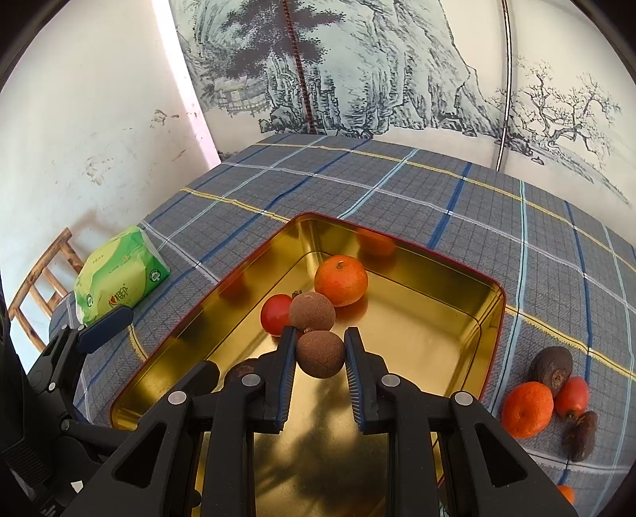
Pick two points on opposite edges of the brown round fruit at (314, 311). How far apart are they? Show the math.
Real span ≈ 2.4 cm
Edge pixels: (288, 313), (334, 310)
Span in pixels = √((334 − 288)² + (313 − 310)²) = 46 px
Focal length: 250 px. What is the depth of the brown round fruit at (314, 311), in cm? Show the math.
Distance = focal length × real span ÷ span in pixels = 250 × 2.4 ÷ 46 = 13.0 cm
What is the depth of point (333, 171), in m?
0.361
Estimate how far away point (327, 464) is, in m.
0.118
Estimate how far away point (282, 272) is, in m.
0.216
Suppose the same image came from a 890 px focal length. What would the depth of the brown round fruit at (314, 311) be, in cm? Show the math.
Distance = focal length × real span ÷ span in pixels = 890 × 2.4 ÷ 46 = 46.4 cm
